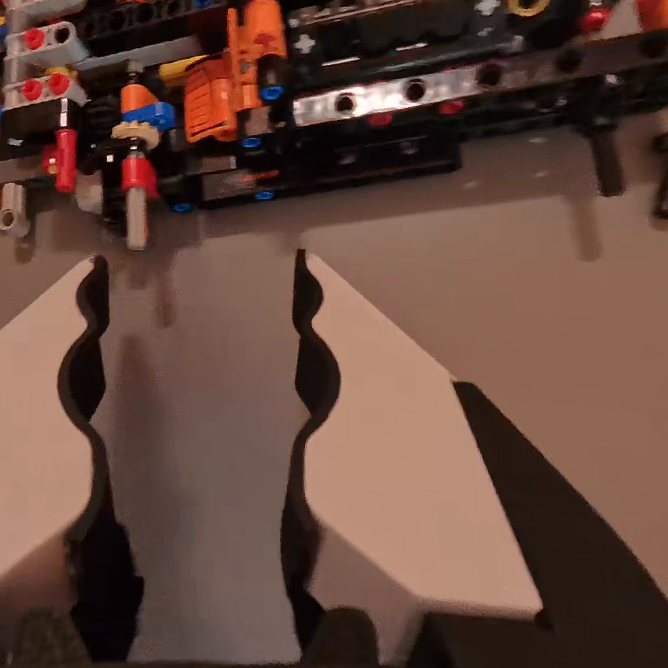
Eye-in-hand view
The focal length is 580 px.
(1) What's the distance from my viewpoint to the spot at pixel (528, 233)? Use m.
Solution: approx. 0.165 m
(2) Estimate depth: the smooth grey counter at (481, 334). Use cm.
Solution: approx. 16.2 cm
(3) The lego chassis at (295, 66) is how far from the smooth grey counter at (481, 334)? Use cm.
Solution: approx. 8.2 cm
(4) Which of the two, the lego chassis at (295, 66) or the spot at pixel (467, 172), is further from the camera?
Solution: the spot at pixel (467, 172)
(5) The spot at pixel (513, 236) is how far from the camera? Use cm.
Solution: approx. 16.5 cm
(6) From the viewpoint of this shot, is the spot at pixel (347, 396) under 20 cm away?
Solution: yes
